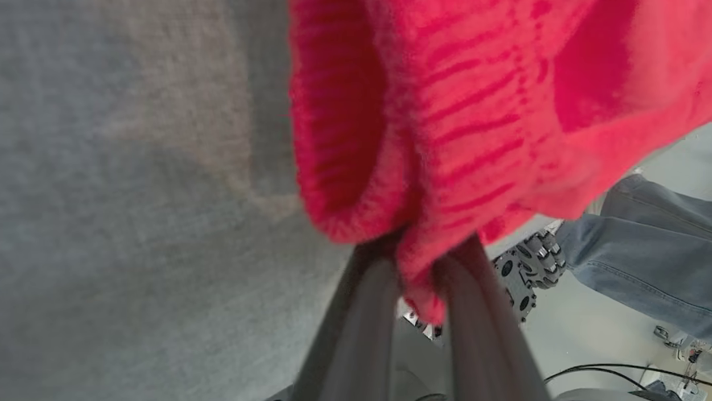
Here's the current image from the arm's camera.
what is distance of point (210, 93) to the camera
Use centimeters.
7 centimeters
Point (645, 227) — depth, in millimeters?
666 millimeters
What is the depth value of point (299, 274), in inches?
4 inches
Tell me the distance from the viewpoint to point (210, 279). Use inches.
4 inches
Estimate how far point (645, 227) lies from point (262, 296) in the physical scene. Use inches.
31 inches
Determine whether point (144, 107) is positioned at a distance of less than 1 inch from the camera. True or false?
false
